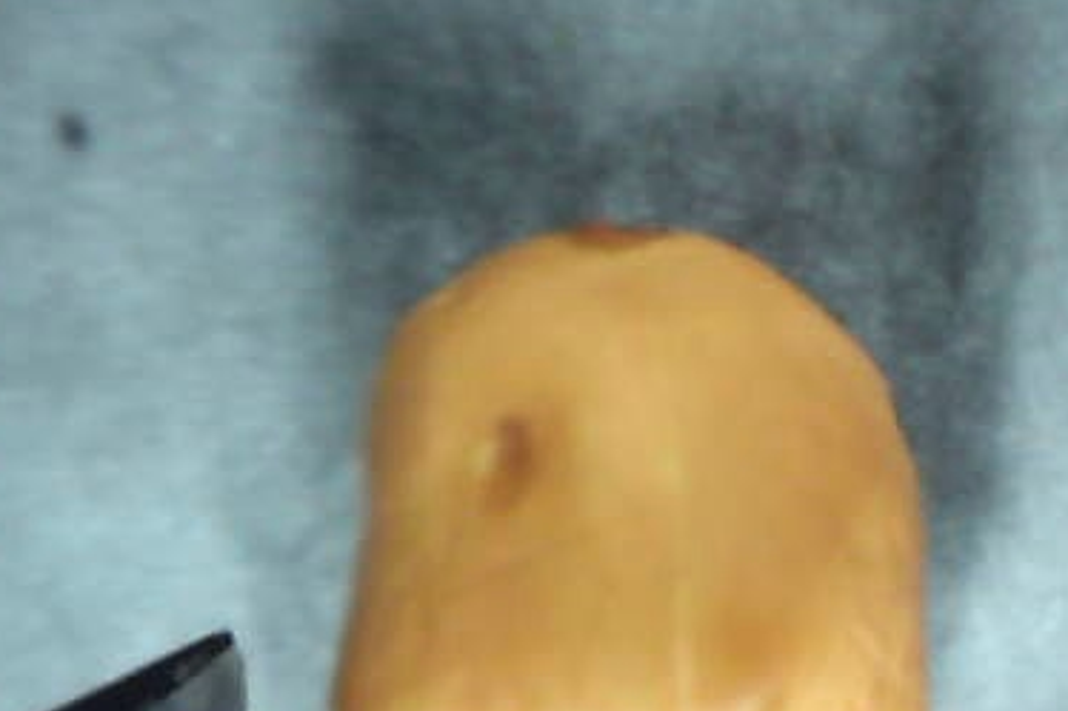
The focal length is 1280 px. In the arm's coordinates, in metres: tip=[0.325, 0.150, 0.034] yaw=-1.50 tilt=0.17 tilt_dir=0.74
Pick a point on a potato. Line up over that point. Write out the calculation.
Potato: at (626, 655)
Where the gripper would land: (712, 670)
Offset right in the picture ≈ -0.004 m
Offset up in the picture ≈ 0.015 m
Picture right, in the arm's axes = (cos(yaw), sin(yaw)) = (cos(-1.50), sin(-1.50)) = (0.071, -0.997)
Picture up, in the arm's axes = (-sin(yaw), cos(yaw)) = (0.997, 0.071)
Move = offset right × picture right + offset up × picture up = -0.004 × (0.071, -0.997) + 0.015 × (0.997, 0.071) = (0.015, 0.005) m
Goal = tip + move = (0.325, 0.150) + (0.015, 0.005) = (0.340, 0.155) m
Length of the move = √(0.015² + 0.005²) = 0.016 m
Lined up before moving (within 0.02 m)? 0.016 < 0.02, so yes
